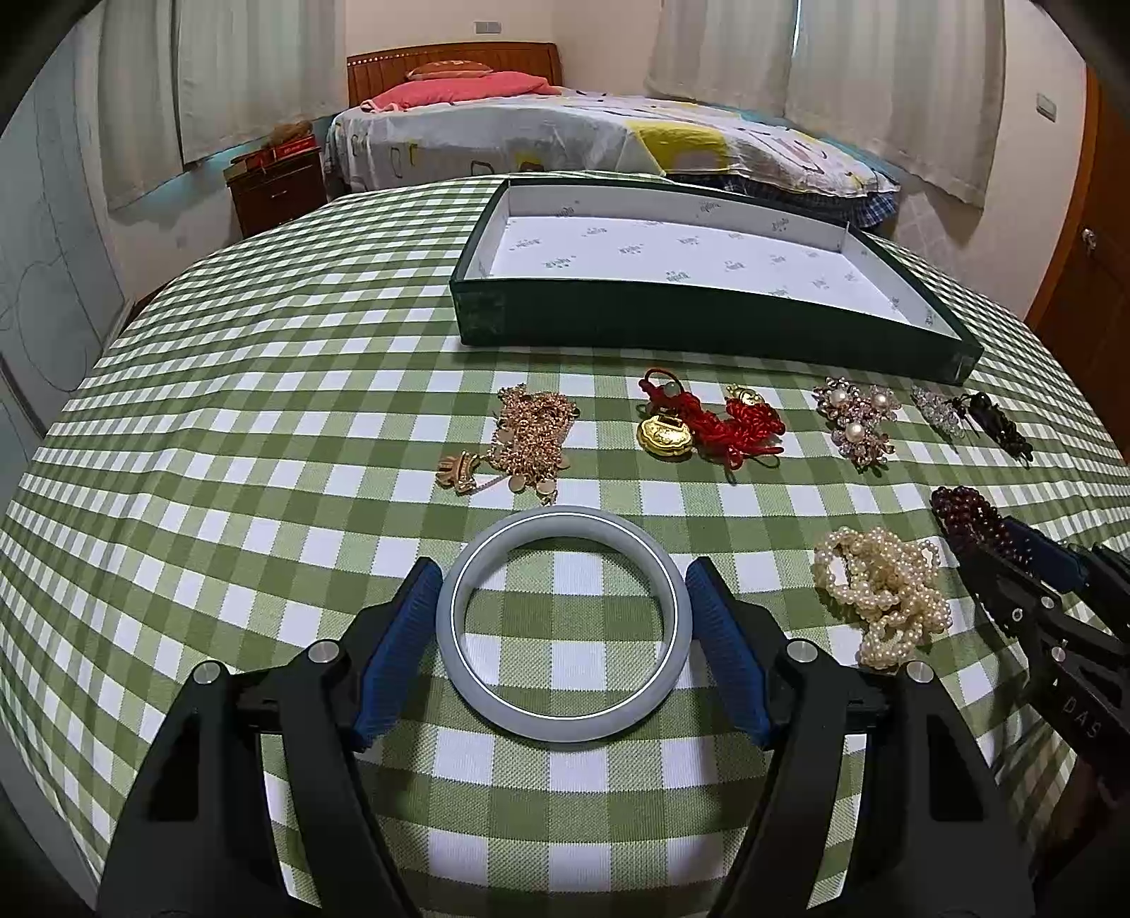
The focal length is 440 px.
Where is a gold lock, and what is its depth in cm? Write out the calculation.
Pixel: (661, 435)
Edge pixels: (637, 436), (692, 436)
Span in pixels = 692 - 637 = 55 px
Physical span ~ 2.1 cm
Depth = focal length * physical span / span in pixels = 440 * 2.1 / 55 = 16.8 cm
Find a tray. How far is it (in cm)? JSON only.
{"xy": [563, 263], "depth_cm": 26.3}
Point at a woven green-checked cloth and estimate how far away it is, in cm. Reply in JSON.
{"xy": [233, 486], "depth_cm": 14.2}
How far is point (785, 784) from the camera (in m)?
0.04
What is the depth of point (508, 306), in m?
0.18
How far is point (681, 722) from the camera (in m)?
0.10
